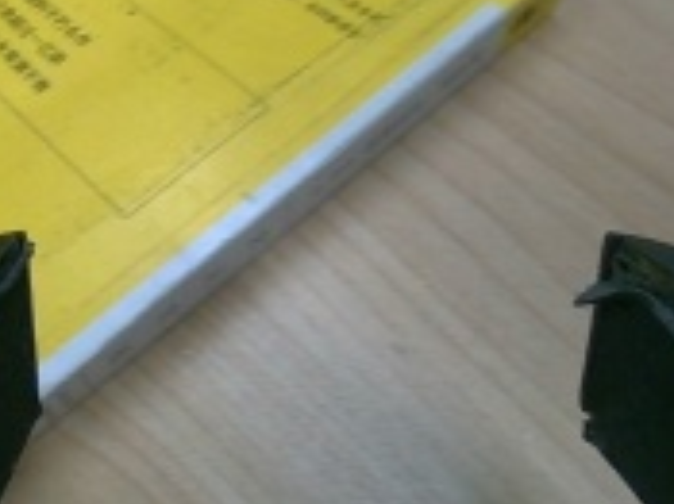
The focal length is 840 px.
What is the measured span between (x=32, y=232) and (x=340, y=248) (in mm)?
56

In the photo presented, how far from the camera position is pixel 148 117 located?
6.05 inches

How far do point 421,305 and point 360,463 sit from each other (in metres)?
0.031

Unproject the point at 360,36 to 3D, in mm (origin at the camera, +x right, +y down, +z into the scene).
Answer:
(4, -42, 163)

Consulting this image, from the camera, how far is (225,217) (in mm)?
145

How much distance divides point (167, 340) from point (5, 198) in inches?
1.53

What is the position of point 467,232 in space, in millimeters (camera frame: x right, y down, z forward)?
(24, -4, 160)

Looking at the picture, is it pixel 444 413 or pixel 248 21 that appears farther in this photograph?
pixel 248 21

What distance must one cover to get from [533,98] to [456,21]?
24mm

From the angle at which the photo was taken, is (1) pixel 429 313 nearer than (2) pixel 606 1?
Yes

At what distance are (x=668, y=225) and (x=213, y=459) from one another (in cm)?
9.3

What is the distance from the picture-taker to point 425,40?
164 millimetres

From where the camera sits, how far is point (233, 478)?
137mm

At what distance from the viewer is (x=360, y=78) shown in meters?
0.159

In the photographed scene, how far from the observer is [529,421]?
14.2 cm

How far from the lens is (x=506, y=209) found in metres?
0.162

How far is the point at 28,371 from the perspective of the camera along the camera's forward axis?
9.0 cm

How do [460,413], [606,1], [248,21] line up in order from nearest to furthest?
[460,413]
[248,21]
[606,1]

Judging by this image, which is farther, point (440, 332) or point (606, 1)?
point (606, 1)

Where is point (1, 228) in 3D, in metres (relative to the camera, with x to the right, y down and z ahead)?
(-0.059, -0.004, 0.142)

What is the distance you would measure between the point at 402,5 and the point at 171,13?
0.046m

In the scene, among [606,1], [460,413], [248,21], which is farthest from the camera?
[606,1]

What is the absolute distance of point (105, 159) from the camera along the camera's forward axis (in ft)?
0.489
